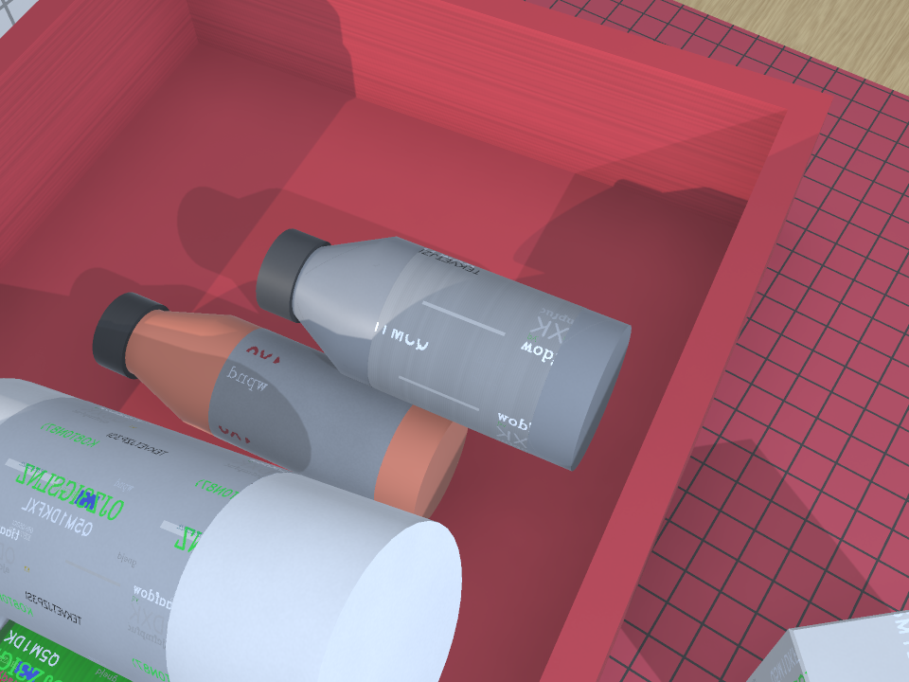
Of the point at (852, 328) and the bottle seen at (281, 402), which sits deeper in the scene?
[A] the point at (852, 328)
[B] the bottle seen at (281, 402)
A

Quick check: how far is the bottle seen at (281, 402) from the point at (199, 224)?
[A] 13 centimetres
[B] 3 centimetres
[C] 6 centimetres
A

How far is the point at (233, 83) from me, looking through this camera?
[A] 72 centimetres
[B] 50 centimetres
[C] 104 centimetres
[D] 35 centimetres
B

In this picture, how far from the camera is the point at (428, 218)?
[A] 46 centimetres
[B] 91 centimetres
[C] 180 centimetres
A

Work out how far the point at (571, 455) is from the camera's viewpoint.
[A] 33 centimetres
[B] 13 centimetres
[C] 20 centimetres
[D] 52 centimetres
A

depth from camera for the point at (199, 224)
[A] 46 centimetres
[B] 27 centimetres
A

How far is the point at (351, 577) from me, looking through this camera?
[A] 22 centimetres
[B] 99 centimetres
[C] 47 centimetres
A

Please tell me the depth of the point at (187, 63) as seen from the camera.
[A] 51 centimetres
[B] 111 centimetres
A

